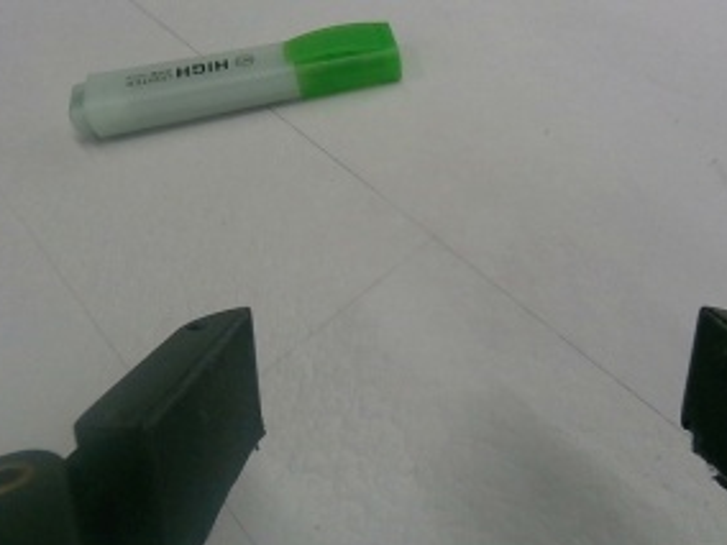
Set the gripper width for the highlighter @ (239, 80): how wide is it (inches)?
approx. 0.9 in
How far off is the highlighter @ (239, 80) from whoever took this picture (inches)?
approx. 7.9 in
How long is the highlighter @ (239, 80), measured along its longest visible side (inches)?
approx. 4.7 in
